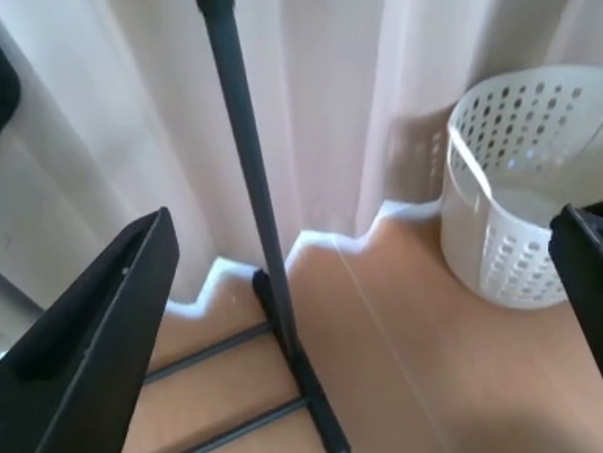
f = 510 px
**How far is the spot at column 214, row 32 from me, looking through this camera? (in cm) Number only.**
38.3

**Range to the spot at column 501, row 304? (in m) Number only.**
1.015

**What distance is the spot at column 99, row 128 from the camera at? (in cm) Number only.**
65.8

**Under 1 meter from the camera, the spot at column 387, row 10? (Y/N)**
Y

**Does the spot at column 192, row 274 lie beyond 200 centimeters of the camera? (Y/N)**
N

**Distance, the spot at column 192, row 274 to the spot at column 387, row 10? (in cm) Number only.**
59.6

